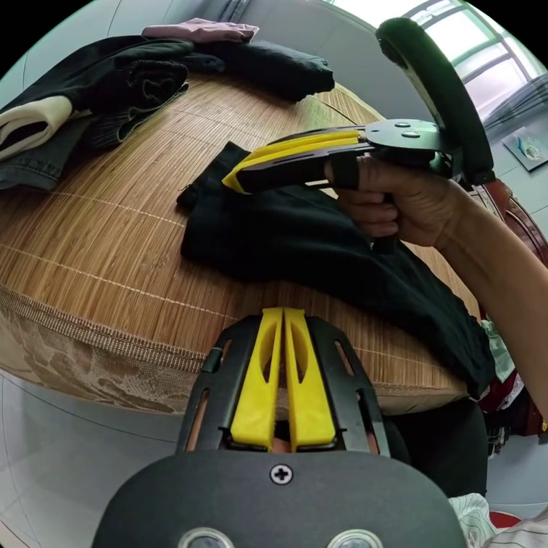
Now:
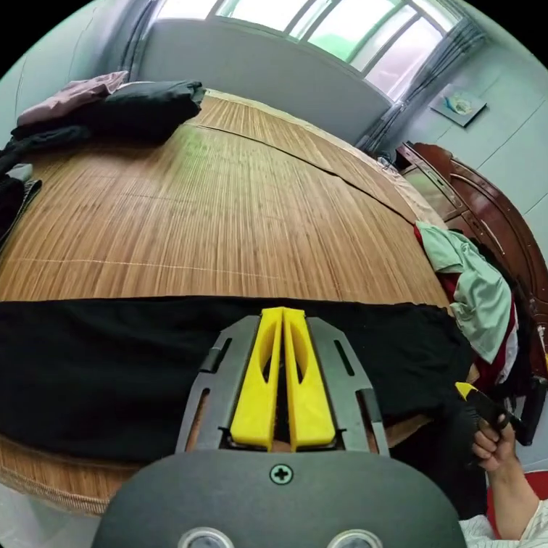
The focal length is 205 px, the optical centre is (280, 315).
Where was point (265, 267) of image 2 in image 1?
hidden
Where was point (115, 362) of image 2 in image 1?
[300, 243]
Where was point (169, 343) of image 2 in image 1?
[338, 247]
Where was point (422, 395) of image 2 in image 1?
[461, 367]
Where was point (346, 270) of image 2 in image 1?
[424, 254]
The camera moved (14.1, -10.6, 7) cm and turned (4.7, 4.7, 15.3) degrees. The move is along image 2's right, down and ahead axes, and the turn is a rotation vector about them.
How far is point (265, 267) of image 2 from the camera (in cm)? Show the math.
In image 1: hidden, so can't triangulate
Depth by eye ≈ 29.7 cm
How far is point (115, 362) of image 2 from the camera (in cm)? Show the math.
In image 1: (300, 243)
Lens distortion: too large to triangulate
Depth by eye ≈ 15.4 cm
